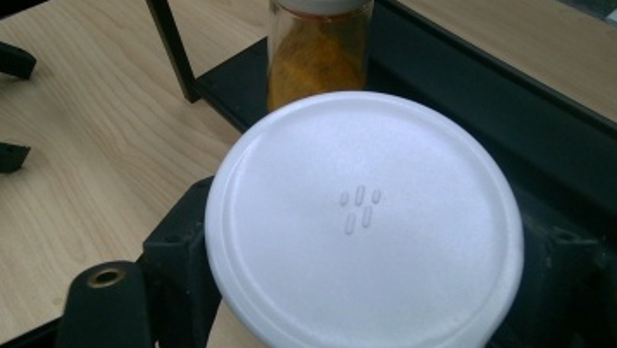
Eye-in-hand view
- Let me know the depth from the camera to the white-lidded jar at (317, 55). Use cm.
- Around 19.2 cm.
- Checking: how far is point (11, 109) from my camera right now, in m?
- Around 0.291 m.
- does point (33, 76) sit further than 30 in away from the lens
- No.
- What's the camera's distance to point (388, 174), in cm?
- Around 6.4 cm.
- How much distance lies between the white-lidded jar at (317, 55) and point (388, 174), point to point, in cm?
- Around 14.2 cm.
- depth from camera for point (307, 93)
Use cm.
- Around 21.5 cm.
